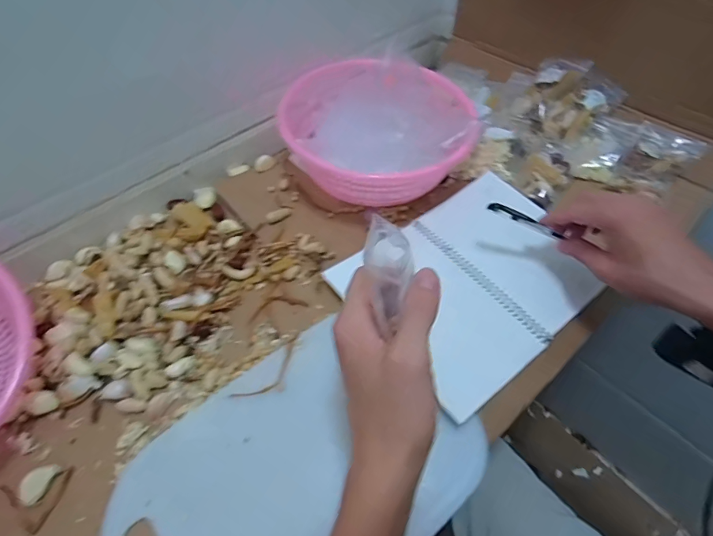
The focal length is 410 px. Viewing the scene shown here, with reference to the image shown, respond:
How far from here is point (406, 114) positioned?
1.756 feet

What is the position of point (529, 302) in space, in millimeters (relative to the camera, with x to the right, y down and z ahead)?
(191, 38, 450)

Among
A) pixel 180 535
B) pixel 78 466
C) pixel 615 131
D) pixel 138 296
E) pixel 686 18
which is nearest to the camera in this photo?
pixel 180 535

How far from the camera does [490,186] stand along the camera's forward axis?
0.55 metres

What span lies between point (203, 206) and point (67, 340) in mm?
227

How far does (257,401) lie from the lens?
39.0cm

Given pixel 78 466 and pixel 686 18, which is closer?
pixel 78 466

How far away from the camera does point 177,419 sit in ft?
1.28

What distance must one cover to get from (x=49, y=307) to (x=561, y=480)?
1.17 m

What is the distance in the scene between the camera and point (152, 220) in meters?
0.54

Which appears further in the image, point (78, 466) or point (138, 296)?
point (138, 296)

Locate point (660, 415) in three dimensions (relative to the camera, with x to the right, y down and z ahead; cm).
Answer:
(65.0, 31.5, 87.1)

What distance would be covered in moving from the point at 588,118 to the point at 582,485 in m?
0.94

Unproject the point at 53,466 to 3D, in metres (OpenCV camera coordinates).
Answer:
(-0.271, 0.177, 0.365)

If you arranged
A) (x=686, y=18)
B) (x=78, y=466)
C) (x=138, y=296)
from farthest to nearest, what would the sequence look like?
1. (x=686, y=18)
2. (x=138, y=296)
3. (x=78, y=466)

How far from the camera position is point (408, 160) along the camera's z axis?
1.650 feet

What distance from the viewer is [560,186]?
1.819 feet

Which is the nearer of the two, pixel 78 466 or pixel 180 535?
pixel 180 535

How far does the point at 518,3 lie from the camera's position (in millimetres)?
595

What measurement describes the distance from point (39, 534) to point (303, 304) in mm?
298

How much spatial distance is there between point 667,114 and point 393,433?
0.60 meters

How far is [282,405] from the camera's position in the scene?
1.272ft

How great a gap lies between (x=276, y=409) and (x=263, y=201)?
280mm
